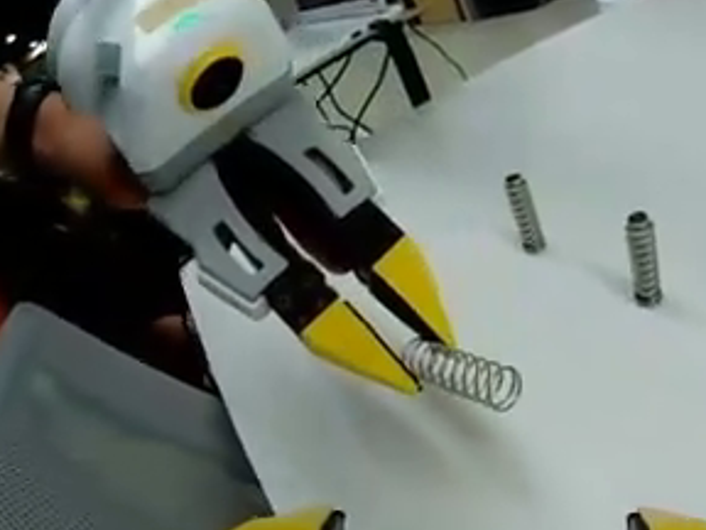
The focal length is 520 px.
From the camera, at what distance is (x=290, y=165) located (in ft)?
0.699

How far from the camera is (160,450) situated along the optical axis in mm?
316

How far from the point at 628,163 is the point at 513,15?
464.0cm

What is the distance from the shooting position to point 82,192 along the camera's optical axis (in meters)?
0.250

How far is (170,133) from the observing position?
0.574ft

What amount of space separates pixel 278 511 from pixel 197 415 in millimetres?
119

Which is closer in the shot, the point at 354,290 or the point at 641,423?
the point at 641,423

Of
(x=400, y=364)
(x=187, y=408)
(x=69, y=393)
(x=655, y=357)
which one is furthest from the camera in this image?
(x=187, y=408)

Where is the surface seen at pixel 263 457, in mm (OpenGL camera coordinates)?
(-61, -120, -312)

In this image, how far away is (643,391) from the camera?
0.219 m

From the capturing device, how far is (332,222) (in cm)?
21.0

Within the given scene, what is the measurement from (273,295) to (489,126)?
16.95 inches

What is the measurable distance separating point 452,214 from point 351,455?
0.229 m

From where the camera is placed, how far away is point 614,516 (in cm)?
18.0

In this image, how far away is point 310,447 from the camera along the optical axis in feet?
0.984

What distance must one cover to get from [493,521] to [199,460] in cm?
20.7

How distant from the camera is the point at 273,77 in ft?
0.632

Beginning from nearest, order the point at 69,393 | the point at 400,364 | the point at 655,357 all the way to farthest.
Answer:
the point at 400,364
the point at 655,357
the point at 69,393

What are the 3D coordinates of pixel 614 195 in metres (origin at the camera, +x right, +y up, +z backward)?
(0.194, 0.055, -0.353)

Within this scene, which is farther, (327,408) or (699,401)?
(327,408)

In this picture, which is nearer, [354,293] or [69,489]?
[69,489]

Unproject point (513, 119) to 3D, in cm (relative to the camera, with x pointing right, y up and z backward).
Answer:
(17.3, 16.5, -54.3)

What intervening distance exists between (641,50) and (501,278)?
0.464 metres
